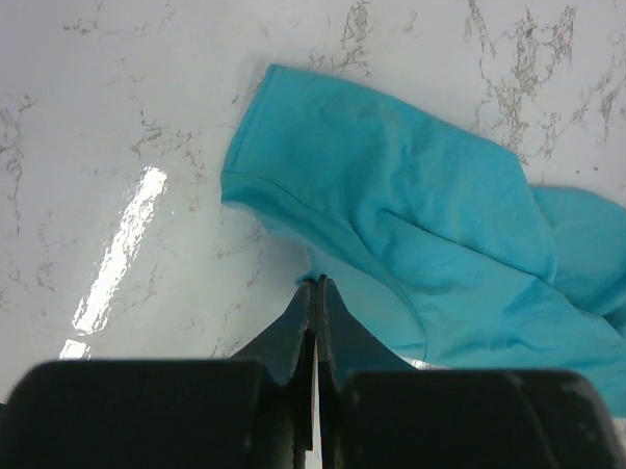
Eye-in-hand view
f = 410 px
Who's closer to the camera, the point at (32,360) or the point at (518,93)? The point at (32,360).
Given the point at (283,439) and the point at (6,211), return the one farther from the camera. The point at (6,211).
dist the point at (6,211) to the point at (518,93)? About 40.7 cm.
Please report the distance between the lens and the point at (290,261). About 31.8 cm.
